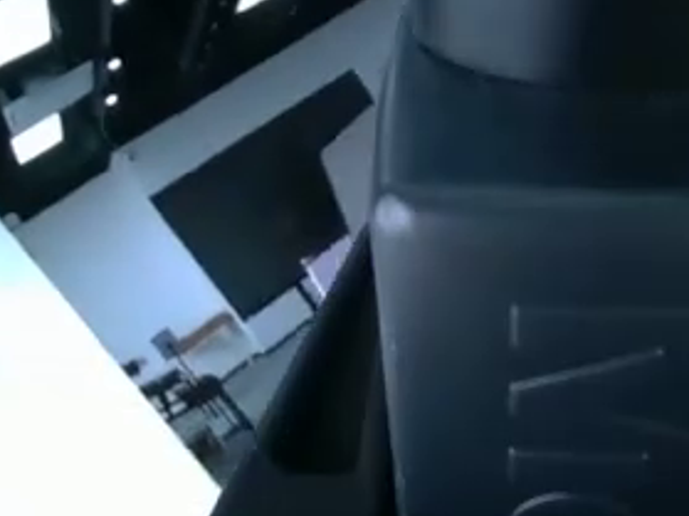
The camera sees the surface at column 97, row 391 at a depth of 321.9 centimeters.
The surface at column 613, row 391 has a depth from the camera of 5.9 centimeters.
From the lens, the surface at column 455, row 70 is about 6.6 centimeters away.
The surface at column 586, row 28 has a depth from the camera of 5.9 centimeters.
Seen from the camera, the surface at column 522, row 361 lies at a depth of 5.9 centimeters.
